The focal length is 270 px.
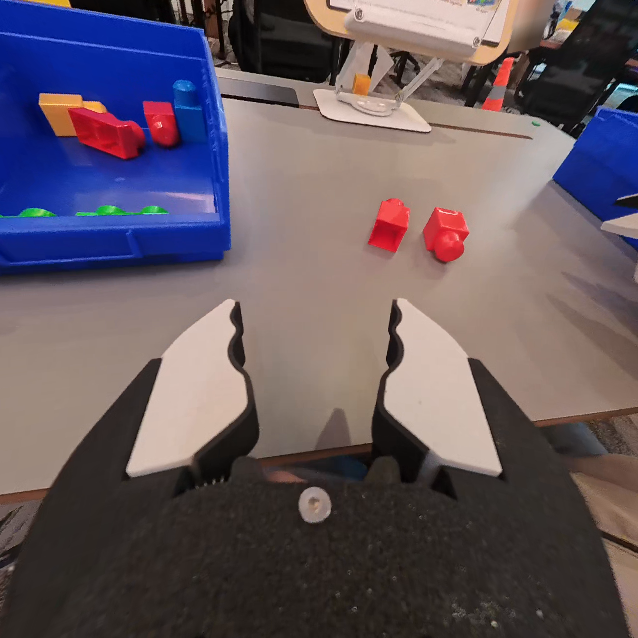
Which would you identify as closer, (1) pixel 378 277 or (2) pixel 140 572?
(2) pixel 140 572

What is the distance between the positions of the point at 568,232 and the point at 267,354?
446 mm

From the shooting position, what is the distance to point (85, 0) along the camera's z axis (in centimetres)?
163.2

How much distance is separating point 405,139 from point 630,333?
0.435 meters

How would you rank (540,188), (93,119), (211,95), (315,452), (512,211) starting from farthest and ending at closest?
(540,188)
(512,211)
(93,119)
(211,95)
(315,452)

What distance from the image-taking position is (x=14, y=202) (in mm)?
239

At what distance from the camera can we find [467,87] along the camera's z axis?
12.678 ft

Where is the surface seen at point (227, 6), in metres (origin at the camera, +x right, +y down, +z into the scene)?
(-1.090, -3.722, 3.188)

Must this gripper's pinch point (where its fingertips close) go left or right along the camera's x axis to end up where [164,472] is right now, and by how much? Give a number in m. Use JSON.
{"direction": "left", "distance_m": 0.032}

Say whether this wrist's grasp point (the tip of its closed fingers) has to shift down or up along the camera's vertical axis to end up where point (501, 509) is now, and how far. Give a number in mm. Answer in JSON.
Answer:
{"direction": "down", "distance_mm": 46}

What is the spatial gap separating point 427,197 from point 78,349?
0.408 meters

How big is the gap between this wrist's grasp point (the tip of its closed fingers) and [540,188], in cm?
52.5

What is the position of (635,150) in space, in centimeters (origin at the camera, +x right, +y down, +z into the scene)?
(42.9, -22.9, 36.3)

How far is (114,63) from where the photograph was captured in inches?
11.98

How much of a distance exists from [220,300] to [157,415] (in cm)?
15.5

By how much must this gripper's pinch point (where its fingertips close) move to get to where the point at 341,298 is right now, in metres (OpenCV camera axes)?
(0.021, -0.008, 0.092)

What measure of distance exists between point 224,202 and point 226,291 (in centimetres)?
6.9

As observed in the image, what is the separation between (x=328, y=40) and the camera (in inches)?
57.97

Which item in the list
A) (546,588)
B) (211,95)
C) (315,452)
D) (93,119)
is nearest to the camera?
(546,588)

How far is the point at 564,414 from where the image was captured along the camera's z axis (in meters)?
0.200

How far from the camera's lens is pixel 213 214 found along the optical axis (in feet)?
0.641

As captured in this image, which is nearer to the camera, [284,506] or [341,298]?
[284,506]

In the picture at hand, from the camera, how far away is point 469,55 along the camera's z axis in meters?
0.424

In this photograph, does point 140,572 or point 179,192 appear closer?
point 140,572

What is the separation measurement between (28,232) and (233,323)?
0.521 feet

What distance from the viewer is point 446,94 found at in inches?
145.88

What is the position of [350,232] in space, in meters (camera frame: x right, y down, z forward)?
(0.035, -0.095, 0.294)
